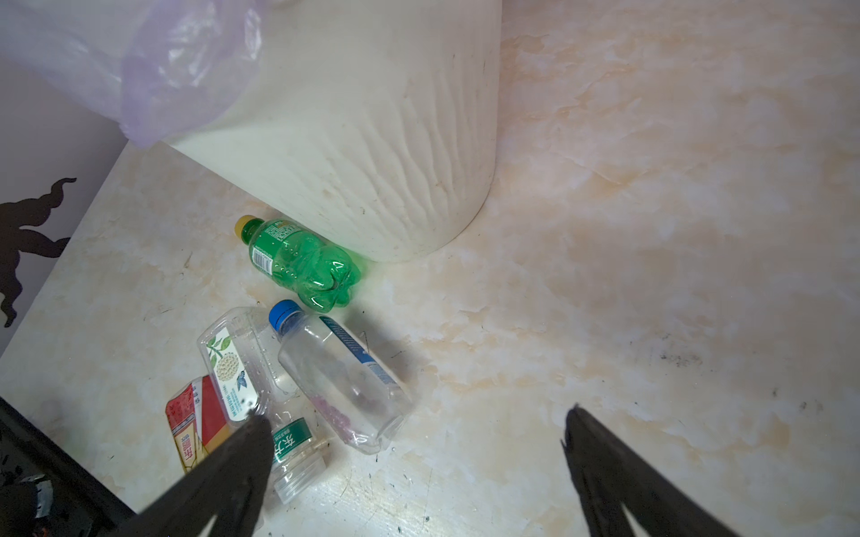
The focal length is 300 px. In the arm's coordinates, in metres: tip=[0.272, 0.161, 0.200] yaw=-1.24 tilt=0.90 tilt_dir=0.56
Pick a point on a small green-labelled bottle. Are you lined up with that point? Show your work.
Small green-labelled bottle: at (294, 442)
Going straight down, the gripper lands at: (476, 402)
Gap right in the picture ≈ -0.153 m
Gap up in the picture ≈ -0.028 m
Picture right, in the arm's axes = (cos(yaw), sin(yaw)) = (cos(-1.24), sin(-1.24)) = (0.325, -0.946)
Picture up, in the arm's axes = (-sin(yaw), cos(yaw)) = (0.946, 0.325)
Move = gap right * picture right + gap up * picture up = -0.153 * (0.325, -0.946) + (-0.028) * (0.946, 0.325) = (-0.076, 0.136) m
Goal = tip + move = (0.272, 0.161) + (-0.076, 0.136) = (0.196, 0.297) m
Distance to move = sqrt((-0.076)^2 + 0.136^2) = 0.156 m
Lined up (within 0.02 m)? 0.156 >= 0.02, so no
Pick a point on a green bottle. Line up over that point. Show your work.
Green bottle: at (303, 260)
Going straight down, the gripper lands at: (476, 402)
Gap right in the picture ≈ -0.148 m
Gap up in the picture ≈ 0.120 m
Picture right, in the arm's axes = (cos(yaw), sin(yaw)) = (cos(-1.24), sin(-1.24)) = (0.325, -0.946)
Picture up, in the arm's axes = (-sin(yaw), cos(yaw)) = (0.946, 0.325)
Move = gap right * picture right + gap up * picture up = -0.148 * (0.325, -0.946) + 0.120 * (0.946, 0.325) = (0.065, 0.179) m
Goal = tip + move = (0.272, 0.161) + (0.065, 0.179) = (0.337, 0.340) m
Distance to move = sqrt(0.065^2 + 0.179^2) = 0.190 m
Lined up already (within 0.02 m)? 0.190 >= 0.02, so no
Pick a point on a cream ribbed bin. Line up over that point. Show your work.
Cream ribbed bin: at (372, 139)
Going straight down, the gripper lands at: (476, 402)
Gap right in the picture ≈ -0.022 m
Gap up in the picture ≈ 0.118 m
Picture right, in the arm's axes = (cos(yaw), sin(yaw)) = (cos(-1.24), sin(-1.24)) = (0.325, -0.946)
Picture up, in the arm's axes = (-sin(yaw), cos(yaw)) = (0.946, 0.325)
Move = gap right * picture right + gap up * picture up = -0.022 * (0.325, -0.946) + 0.118 * (0.946, 0.325) = (0.104, 0.059) m
Goal = tip + move = (0.272, 0.161) + (0.104, 0.059) = (0.376, 0.220) m
Distance to move = sqrt(0.104^2 + 0.059^2) = 0.120 m
Lined up already (within 0.02 m)? 0.120 >= 0.02, so no
